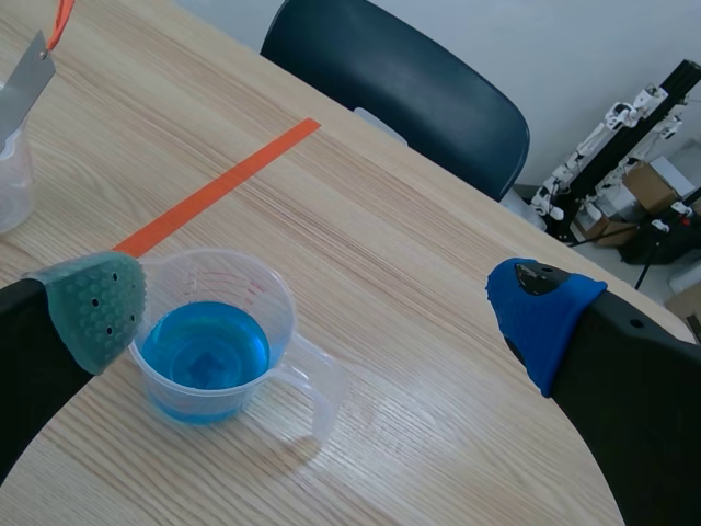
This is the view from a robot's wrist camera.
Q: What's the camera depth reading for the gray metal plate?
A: Approximately 257 mm
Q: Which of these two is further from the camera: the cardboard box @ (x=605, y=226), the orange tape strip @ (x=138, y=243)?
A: The cardboard box
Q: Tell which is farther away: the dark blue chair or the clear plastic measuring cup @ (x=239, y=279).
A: The dark blue chair
